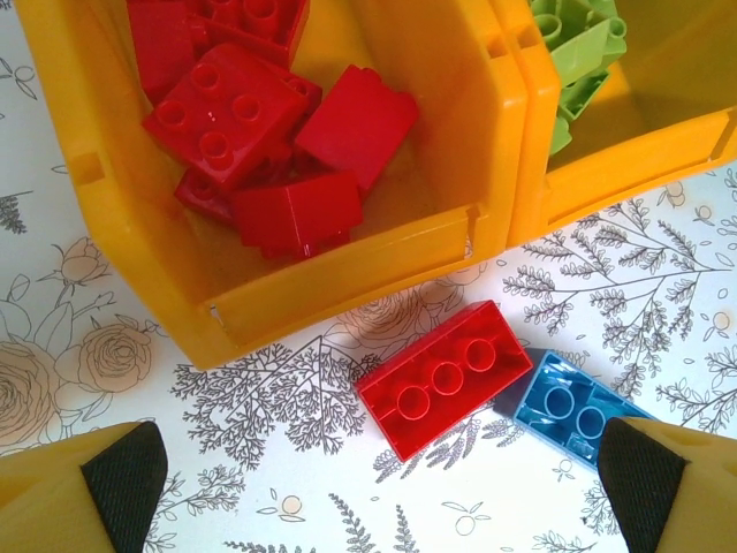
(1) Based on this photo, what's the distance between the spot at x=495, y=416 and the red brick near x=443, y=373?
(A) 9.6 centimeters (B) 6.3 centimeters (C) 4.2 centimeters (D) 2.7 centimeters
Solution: C
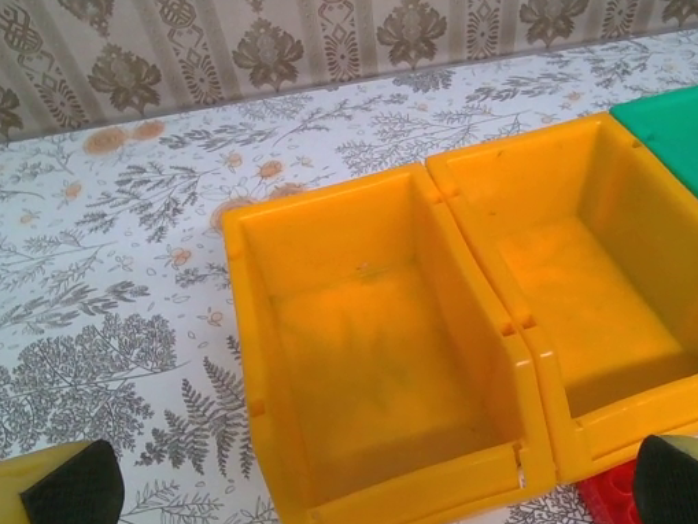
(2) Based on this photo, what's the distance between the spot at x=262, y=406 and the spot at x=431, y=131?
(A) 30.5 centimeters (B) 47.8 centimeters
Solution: A
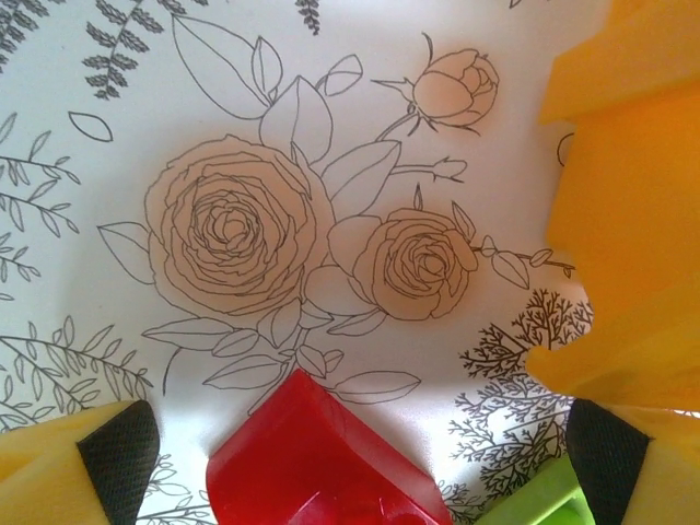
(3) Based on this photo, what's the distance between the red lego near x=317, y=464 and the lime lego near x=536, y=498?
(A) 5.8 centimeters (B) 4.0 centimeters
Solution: A
